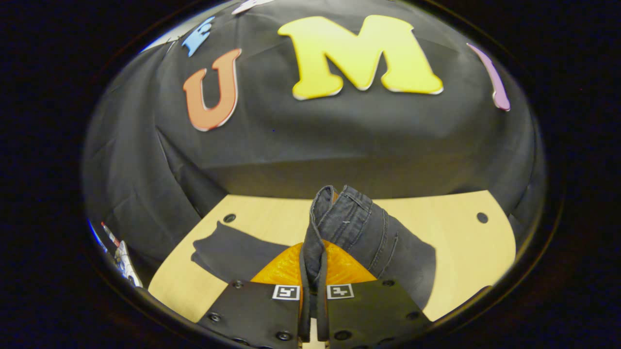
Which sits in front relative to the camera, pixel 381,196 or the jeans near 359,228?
the jeans near 359,228
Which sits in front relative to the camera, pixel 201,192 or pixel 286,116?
pixel 286,116
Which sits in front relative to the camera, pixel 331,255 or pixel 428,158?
pixel 331,255
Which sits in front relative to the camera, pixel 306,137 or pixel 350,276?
pixel 350,276
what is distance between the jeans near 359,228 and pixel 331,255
7.2 cm
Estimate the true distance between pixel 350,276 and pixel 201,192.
79.0 cm
